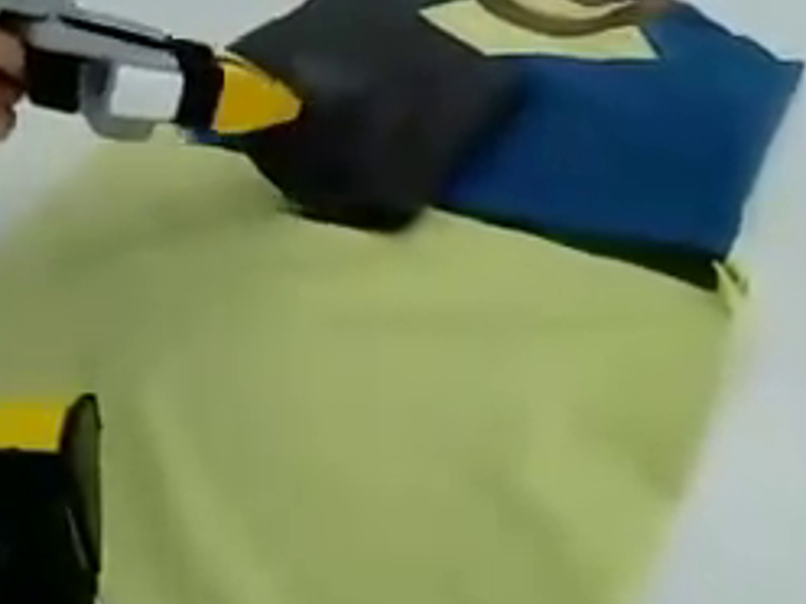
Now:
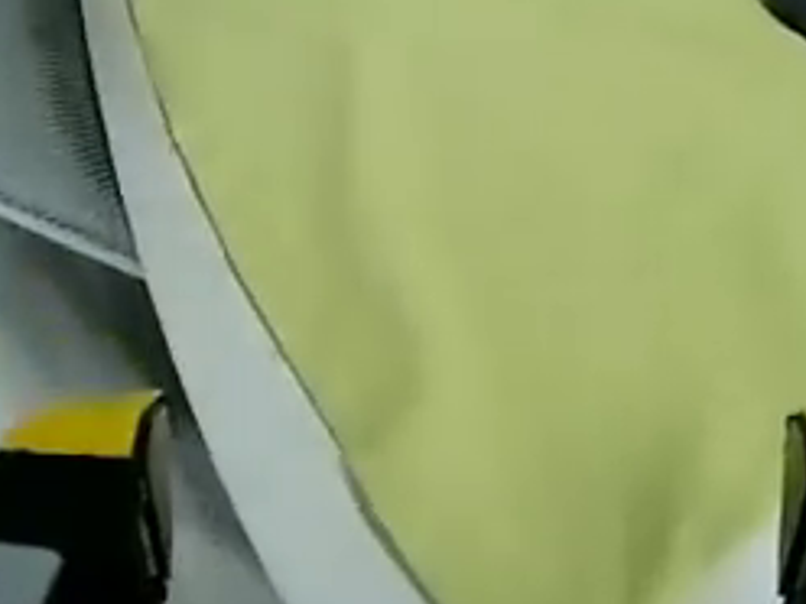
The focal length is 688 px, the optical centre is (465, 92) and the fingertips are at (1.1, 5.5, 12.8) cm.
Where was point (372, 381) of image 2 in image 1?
out of view
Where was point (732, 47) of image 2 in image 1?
[453, 285]
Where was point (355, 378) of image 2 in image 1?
out of view
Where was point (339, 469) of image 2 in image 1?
out of view
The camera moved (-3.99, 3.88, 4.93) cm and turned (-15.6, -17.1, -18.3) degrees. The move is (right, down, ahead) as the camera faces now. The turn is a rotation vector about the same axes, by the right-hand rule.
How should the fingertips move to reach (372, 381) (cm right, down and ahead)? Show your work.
In image 1: out of view, so can't triangulate
Estimated depth ≈ 15.9 cm
Right of the camera ≈ -2.3 cm
Down from the camera ≈ 7.2 cm
Offset = (right, down, depth) - fingertips = (-2.3, 7.2, 15.9) - (1.1, 5.5, 12.8) = (-3.4, 1.7, 3.1) cm
Between the fingers? no
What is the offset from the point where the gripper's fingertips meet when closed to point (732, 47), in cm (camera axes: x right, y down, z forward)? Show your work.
In image 1: (453, 285)
Lens distortion: too large to triangulate
Estimated depth ≈ 21.9 cm
Right of the camera ≈ 9.0 cm
Down from the camera ≈ -1.5 cm
Offset = (right, down, depth) - fingertips = (9.0, -1.5, 21.9) - (1.1, 5.5, 12.8) = (7.9, -7.0, 9.1) cm
Between the fingers? no
